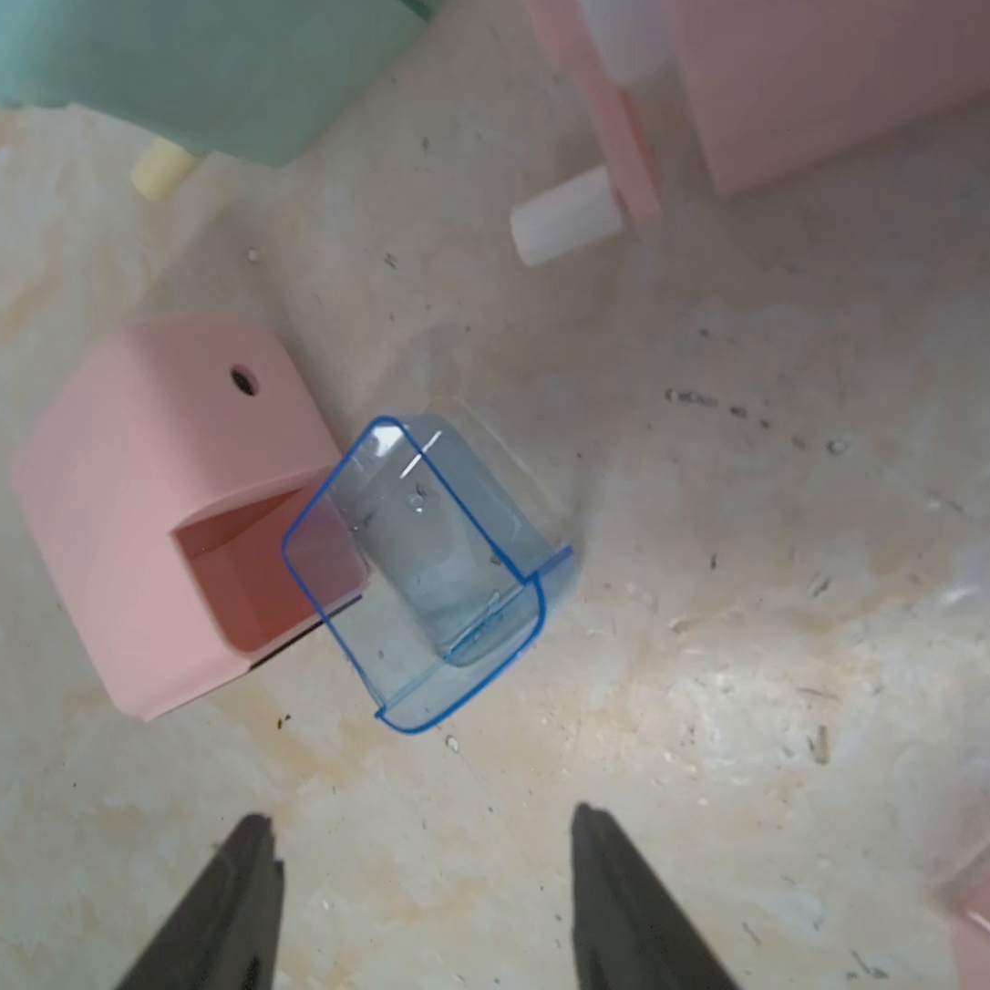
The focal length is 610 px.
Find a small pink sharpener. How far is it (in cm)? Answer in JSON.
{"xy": [178, 456], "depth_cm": 12.7}
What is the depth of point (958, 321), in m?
0.11
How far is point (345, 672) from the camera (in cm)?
18.9
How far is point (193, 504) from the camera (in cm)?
12.7
